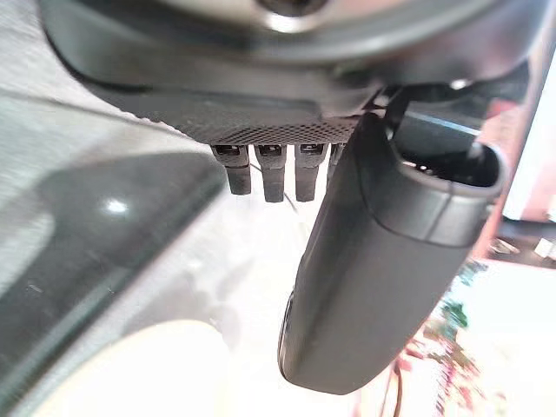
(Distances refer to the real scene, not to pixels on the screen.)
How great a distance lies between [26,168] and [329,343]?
205mm

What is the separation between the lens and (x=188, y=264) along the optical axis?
0.886 ft

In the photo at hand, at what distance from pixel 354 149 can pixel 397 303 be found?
0.123ft

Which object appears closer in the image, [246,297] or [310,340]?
[310,340]

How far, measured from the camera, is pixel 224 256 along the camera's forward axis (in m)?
0.310

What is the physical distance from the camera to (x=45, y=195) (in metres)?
0.172

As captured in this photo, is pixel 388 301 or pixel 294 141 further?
pixel 294 141

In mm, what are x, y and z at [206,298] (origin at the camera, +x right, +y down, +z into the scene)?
(-93, 88, 295)

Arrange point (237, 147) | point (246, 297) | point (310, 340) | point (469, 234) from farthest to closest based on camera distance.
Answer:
point (246, 297), point (237, 147), point (310, 340), point (469, 234)

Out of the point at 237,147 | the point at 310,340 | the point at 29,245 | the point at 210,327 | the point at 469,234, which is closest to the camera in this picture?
the point at 469,234

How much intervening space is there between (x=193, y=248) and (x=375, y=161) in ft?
0.826

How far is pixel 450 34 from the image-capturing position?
0.040 metres

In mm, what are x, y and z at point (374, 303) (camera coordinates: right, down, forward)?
(21, 20, 64)

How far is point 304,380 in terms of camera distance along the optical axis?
92 mm

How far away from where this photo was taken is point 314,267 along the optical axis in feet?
0.228

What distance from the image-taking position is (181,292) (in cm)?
26.6

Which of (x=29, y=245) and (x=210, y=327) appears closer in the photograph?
(x=29, y=245)

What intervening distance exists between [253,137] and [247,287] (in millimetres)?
285

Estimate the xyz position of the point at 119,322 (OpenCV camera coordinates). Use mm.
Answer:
(-139, 84, 217)

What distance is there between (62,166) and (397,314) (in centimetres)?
21.9

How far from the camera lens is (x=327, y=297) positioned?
67 mm

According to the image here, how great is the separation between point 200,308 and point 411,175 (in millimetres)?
289

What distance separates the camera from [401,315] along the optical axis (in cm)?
6.5
